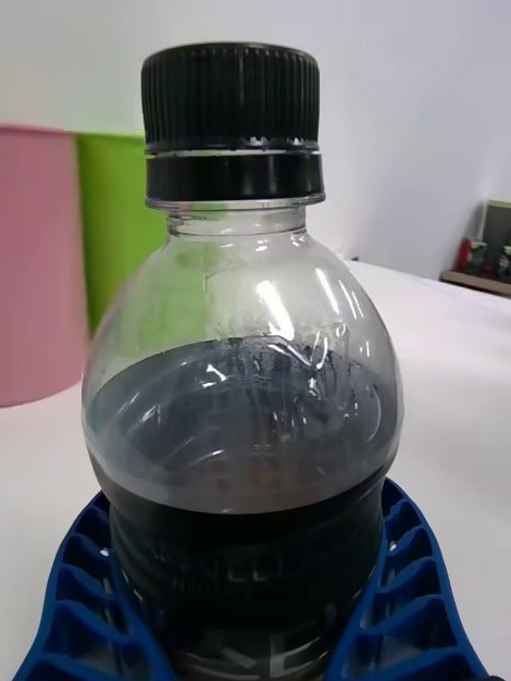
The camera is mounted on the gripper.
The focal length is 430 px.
**Question:** camera to the ledge at x=484, y=282 distance pls
**Answer:** about 56.5 in

**Question:** what's the real distance the ledge at x=484, y=282 to point x=33, y=536
**Answer:** about 59.9 in

**Question:** From where the camera sits, does point x=451, y=368 lie nearer than point x=344, y=83?
**Answer:** yep

**Question:** closest to cam between point x=484, y=660 and point x=33, y=536?
**Answer:** point x=484, y=660

**Question:** Is point x=475, y=227 nearer than 130 in to the camera or not?
**Answer:** yep

**Question:** Is point x=499, y=293 located more distant from the camera compared to point x=459, y=82?
**Answer:** yep

